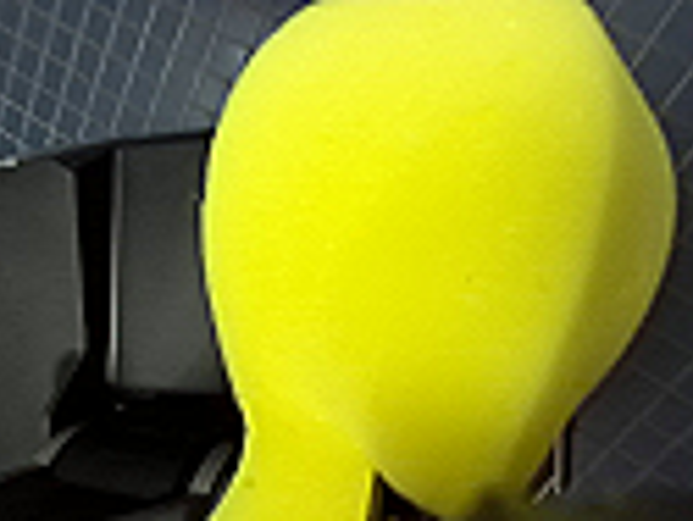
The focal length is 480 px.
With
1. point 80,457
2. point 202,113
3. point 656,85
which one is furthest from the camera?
point 202,113

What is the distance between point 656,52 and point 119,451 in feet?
2.16

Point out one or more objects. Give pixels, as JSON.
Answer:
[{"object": "bright yellow sponge", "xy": [446, 252]}]

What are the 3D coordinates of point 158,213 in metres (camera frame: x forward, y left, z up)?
(0.474, 0.185, 0.046)

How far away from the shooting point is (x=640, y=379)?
608mm

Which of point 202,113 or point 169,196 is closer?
point 169,196

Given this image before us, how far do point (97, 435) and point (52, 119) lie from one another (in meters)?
0.58

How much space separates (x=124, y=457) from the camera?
389 mm

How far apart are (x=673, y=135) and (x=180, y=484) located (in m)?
0.60

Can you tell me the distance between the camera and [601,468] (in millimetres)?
649

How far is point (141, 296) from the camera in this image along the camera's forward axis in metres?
0.48

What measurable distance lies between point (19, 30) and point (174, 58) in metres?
0.28

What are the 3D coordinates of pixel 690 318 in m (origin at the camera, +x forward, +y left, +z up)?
(0.575, -0.408, -0.069)

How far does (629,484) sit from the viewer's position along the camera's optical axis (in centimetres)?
64.2

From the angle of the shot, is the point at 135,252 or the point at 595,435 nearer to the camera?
the point at 135,252

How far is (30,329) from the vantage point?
1.584 feet

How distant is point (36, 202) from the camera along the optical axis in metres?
0.46

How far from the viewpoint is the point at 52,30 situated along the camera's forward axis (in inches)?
29.07
